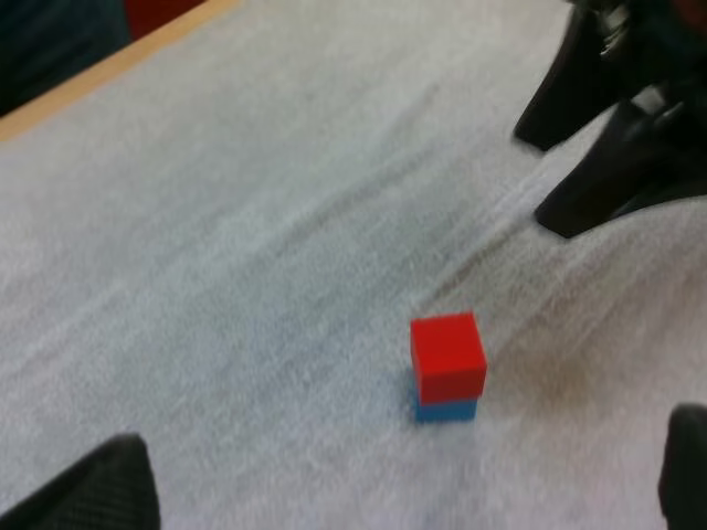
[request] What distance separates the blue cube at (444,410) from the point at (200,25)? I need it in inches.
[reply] 20.8 inches
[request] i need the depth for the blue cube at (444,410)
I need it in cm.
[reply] 41.1 centimetres
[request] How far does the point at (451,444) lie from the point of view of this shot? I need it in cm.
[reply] 41.7 centimetres
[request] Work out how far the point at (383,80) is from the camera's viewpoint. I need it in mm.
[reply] 637 millimetres
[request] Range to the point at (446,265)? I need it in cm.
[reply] 49.8 centimetres
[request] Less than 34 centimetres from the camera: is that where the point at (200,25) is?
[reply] nope
